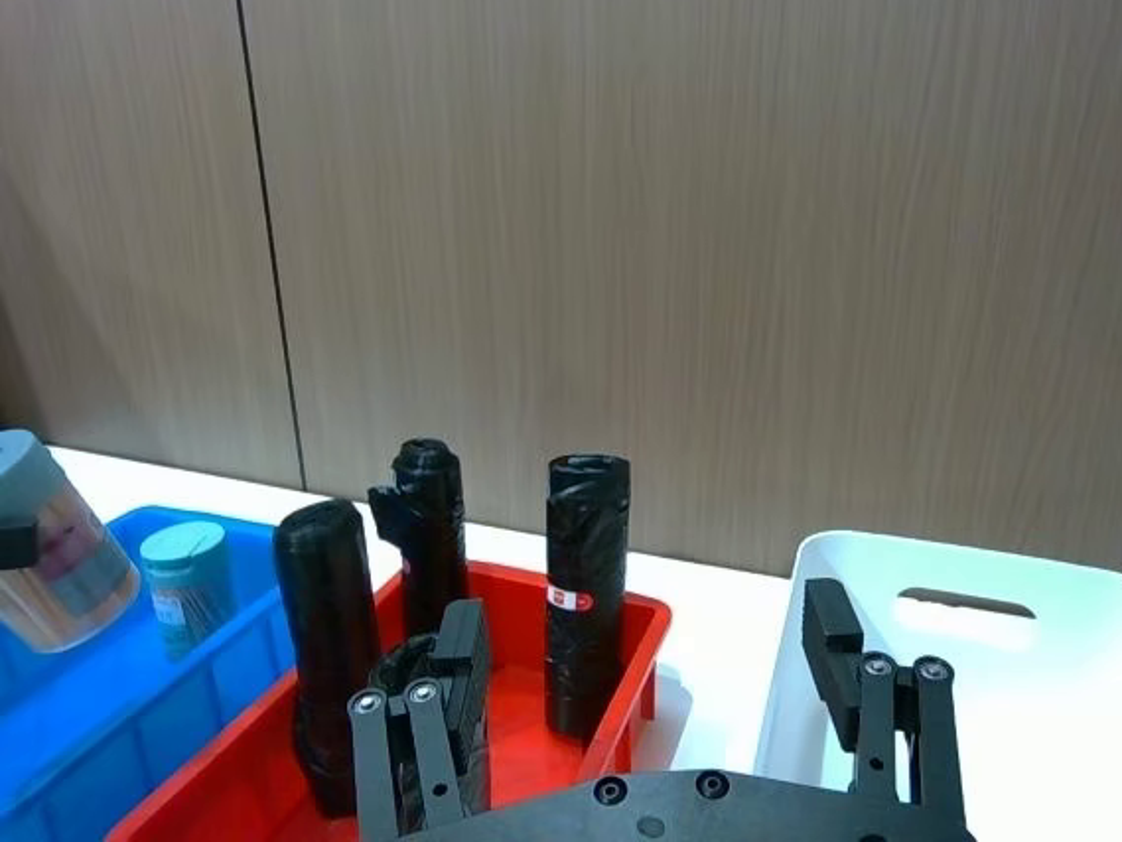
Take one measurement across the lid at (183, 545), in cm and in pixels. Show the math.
True span: about 5.0 cm
Edge pixels: (140, 545), (221, 545)
Span in the image = 221 - 140 = 81 px
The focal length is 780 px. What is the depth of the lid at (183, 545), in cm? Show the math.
Depth = focal length * true span / span in the image = 780 * 5.0 / 81 = 48.1 cm
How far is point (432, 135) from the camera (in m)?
0.598
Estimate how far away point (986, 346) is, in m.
0.524
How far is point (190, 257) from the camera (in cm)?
69.6
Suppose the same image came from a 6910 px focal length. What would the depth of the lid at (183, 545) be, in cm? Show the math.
Depth = focal length * true span / span in the image = 6910 * 5.0 / 81 = 426.5 cm
